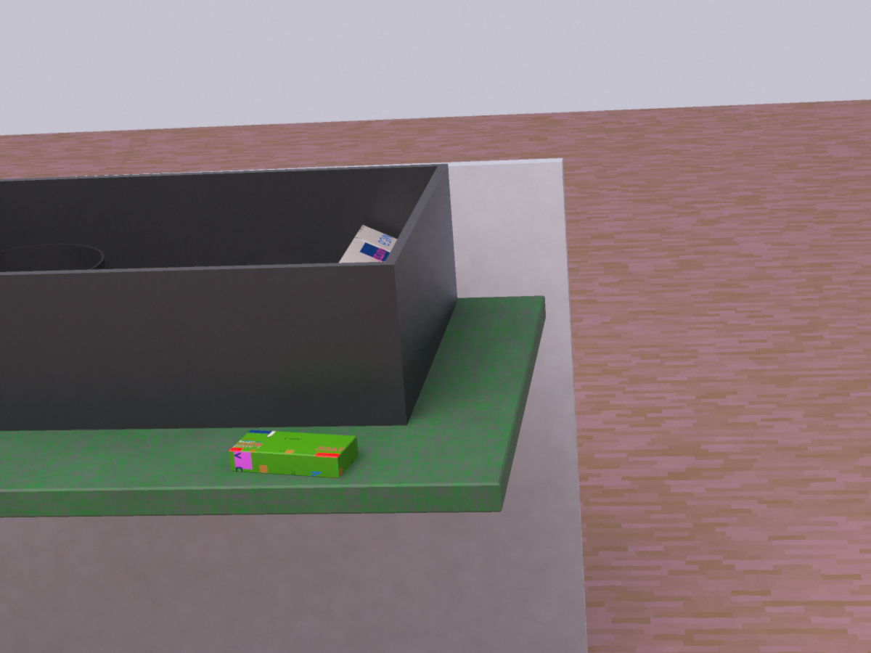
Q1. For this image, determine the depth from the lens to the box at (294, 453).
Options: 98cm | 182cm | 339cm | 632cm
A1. 182cm

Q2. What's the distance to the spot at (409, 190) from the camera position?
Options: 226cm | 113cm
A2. 226cm

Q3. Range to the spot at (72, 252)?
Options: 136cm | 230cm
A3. 230cm

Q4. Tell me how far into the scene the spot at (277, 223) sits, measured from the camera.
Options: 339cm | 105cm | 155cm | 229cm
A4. 229cm

